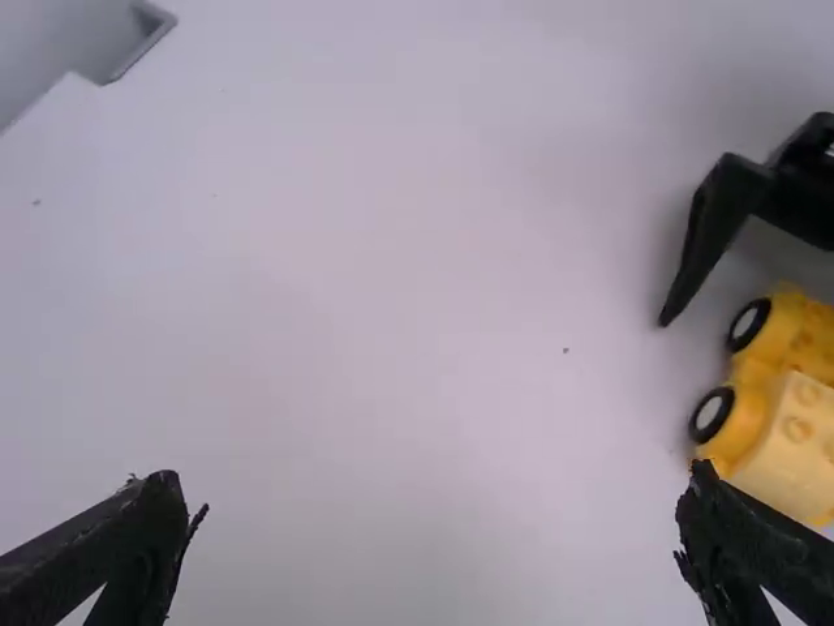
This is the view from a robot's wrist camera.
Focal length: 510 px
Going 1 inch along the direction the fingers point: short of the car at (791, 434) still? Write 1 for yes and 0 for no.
1
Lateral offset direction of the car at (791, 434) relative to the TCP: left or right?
Right.
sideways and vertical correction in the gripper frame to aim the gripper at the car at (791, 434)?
Right by 13.7 cm and down by 5.1 cm.
